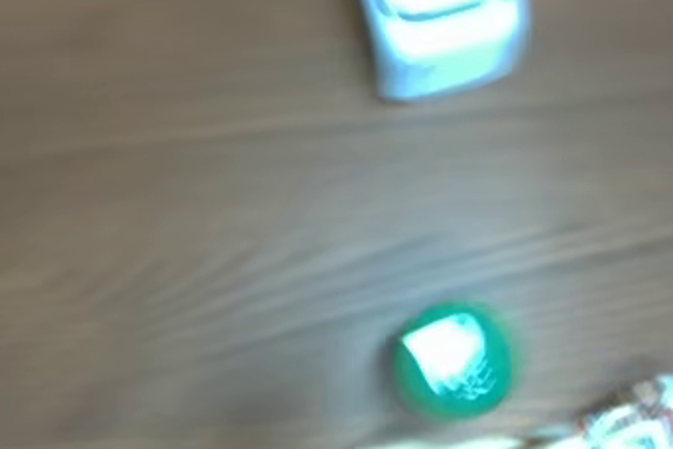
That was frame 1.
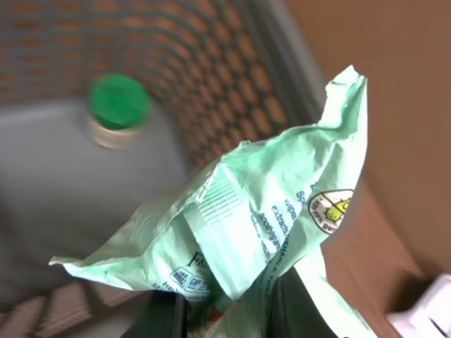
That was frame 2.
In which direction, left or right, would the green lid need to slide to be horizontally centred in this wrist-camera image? Right
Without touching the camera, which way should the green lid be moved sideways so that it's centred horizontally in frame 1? Left
